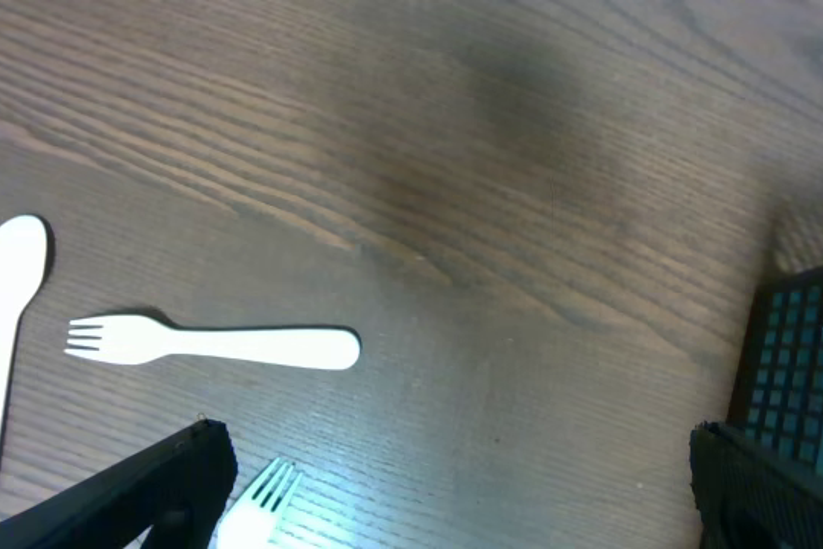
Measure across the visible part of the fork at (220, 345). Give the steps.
Actual size: about 16.1 cm
Opposite edges: (68, 335), (359, 355)
Apparent size = sqrt((359 - 68)^2 + (355 - 335)^2) = 292 px
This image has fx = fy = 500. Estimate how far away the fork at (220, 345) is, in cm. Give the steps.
Depth = focal length * actual size / apparent size = 500 * 16.1 / 292 = 27.6 cm
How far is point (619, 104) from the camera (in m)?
0.336
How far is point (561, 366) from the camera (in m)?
0.306
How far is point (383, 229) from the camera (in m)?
0.303
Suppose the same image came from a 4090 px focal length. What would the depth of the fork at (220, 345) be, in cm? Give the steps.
Depth = focal length * actual size / apparent size = 4090 * 16.1 / 292 = 225.5 cm
